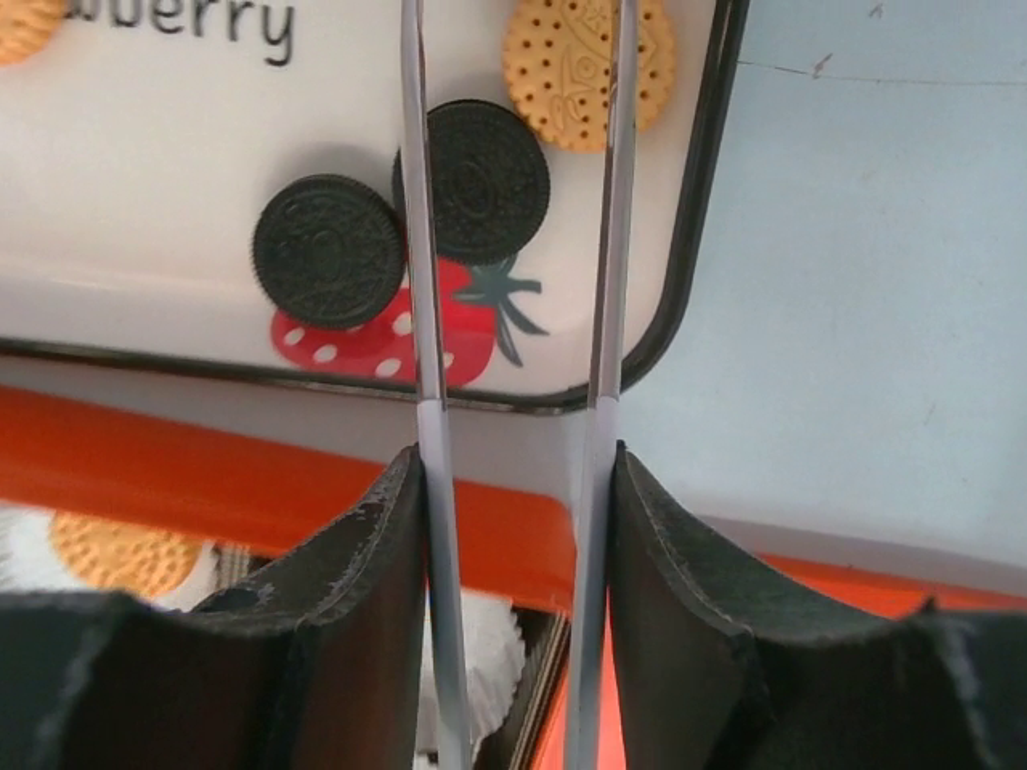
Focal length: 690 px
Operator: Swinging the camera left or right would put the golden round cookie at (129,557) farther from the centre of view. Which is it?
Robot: right
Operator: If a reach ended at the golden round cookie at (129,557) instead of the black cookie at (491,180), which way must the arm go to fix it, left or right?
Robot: right
